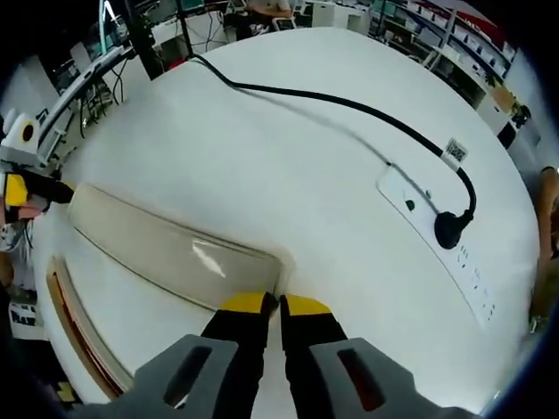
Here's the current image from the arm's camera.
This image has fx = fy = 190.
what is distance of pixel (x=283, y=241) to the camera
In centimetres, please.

13.5cm

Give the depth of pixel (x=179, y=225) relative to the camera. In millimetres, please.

139mm

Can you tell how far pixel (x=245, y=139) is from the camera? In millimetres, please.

173mm

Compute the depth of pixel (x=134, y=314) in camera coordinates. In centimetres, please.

10.7cm

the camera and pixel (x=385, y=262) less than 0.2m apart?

yes

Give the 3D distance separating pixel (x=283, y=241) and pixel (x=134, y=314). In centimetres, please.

14.8cm

